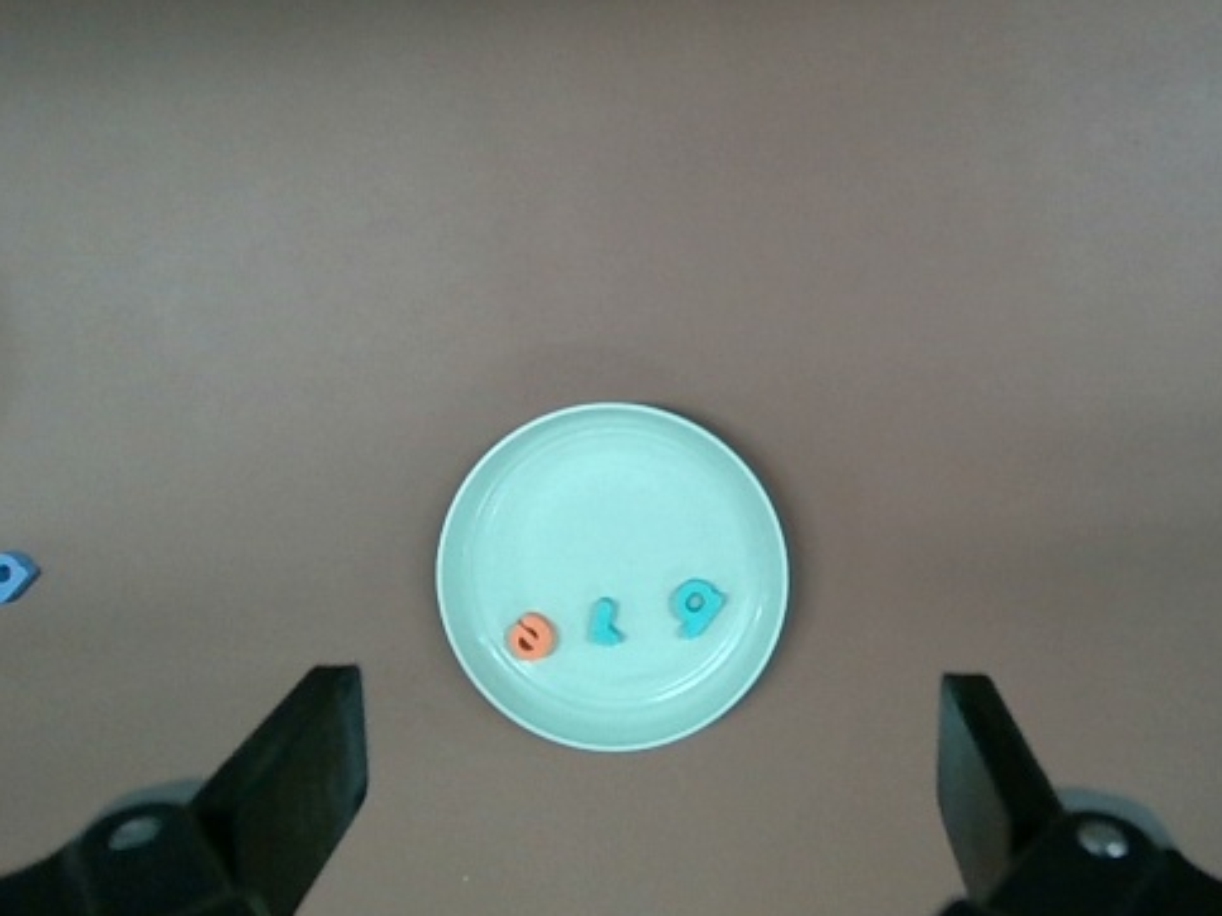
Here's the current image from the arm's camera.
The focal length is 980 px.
- is the green plate near (605, 484) over 40 cm wide
Write 1 for yes and 0 for no.
= 0
